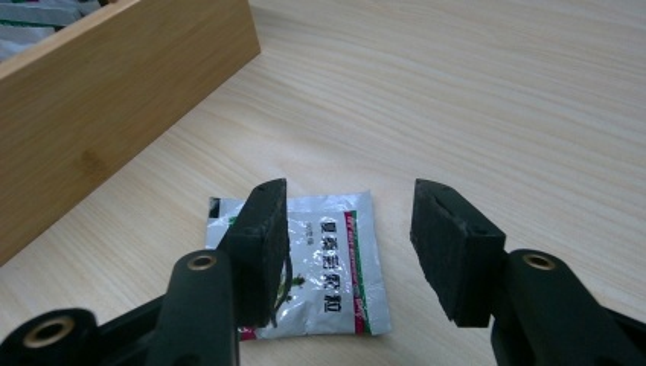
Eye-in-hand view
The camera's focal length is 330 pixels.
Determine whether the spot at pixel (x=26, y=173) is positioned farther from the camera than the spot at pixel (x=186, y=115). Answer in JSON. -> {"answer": false}
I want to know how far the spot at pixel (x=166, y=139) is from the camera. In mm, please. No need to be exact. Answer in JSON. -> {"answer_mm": 215}
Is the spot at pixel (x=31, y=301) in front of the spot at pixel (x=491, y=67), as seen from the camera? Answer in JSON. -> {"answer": true}
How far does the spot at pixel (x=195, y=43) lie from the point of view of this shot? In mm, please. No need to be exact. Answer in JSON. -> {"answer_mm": 209}
